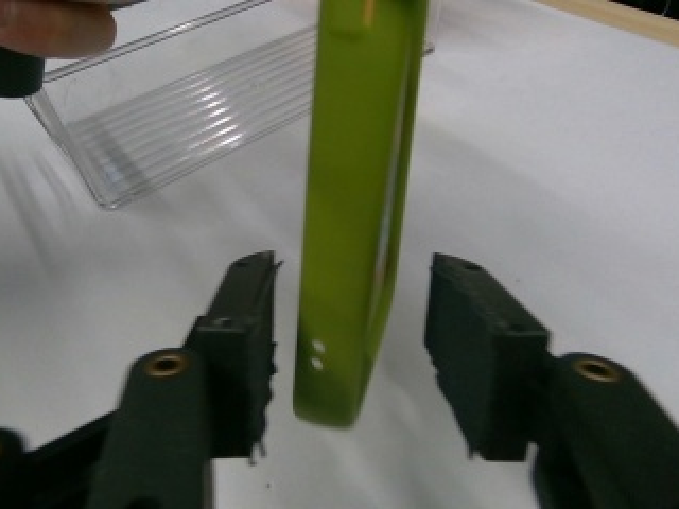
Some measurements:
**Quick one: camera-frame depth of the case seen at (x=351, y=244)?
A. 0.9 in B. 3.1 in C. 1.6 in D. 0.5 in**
B

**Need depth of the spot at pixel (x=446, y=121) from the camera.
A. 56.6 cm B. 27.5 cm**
B

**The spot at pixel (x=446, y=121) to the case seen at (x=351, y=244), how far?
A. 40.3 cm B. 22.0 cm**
B

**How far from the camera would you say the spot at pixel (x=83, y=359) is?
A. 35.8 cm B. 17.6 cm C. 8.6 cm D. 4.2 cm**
B

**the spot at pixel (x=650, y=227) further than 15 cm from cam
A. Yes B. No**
A

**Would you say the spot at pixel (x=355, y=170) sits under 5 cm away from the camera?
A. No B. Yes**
A

